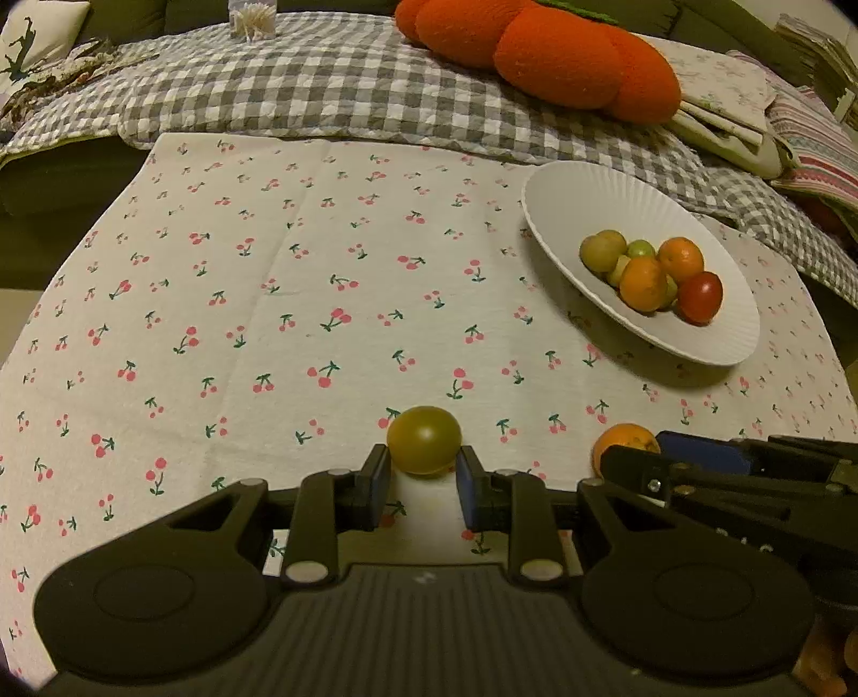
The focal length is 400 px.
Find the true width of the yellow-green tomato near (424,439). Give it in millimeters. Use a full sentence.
For the yellow-green tomato near (424,439), the width is 30 millimeters.
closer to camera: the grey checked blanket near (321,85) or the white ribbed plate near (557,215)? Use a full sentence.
The grey checked blanket near (321,85) and the white ribbed plate near (557,215) differ in depth, and the closer of them is the white ribbed plate.
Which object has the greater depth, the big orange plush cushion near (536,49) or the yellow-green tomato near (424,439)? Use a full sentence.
Comparing how far the big orange plush cushion near (536,49) and the yellow-green tomato near (424,439) are from the camera, the farther is the big orange plush cushion.
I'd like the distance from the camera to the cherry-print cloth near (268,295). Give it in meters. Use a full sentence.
The cherry-print cloth near (268,295) has a depth from the camera of 0.226 meters.
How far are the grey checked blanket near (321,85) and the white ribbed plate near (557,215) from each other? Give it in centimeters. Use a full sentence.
The grey checked blanket near (321,85) and the white ribbed plate near (557,215) are 26.0 centimeters apart.
